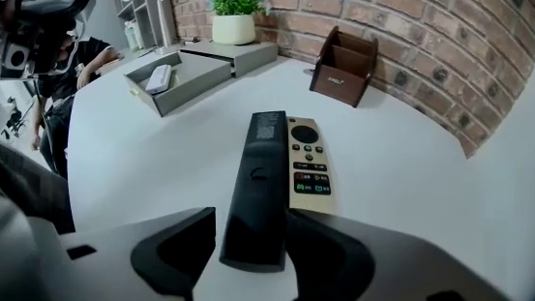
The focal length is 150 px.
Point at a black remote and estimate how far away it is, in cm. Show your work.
Pixel: (257, 184)
Opposite edges: (235, 189), (289, 193)
Span in pixels = sqrt((289 - 235)**2 + (193 - 189)**2) = 54 px
Real span ~ 4.4 cm
Distance = focal length * real span / span in pixels = 150 * 4.4 / 54 = 12.2 cm
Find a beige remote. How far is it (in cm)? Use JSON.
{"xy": [309, 166], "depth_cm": 14.0}
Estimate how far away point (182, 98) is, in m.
0.248
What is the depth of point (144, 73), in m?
0.339
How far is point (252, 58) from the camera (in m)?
0.331
